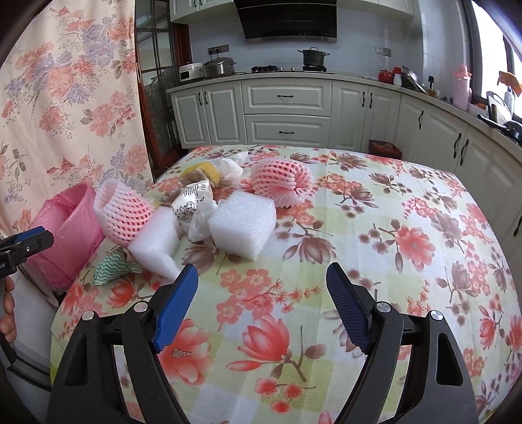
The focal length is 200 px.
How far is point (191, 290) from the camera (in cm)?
10.4
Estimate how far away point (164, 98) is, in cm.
177.8
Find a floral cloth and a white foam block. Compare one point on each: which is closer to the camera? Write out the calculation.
Floral cloth: at (261, 348), depth ≈ 16.5 cm
White foam block: at (241, 224), depth ≈ 22.6 cm
Depths: 16.5 < 22.6
Closer: floral cloth
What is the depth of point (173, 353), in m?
0.160
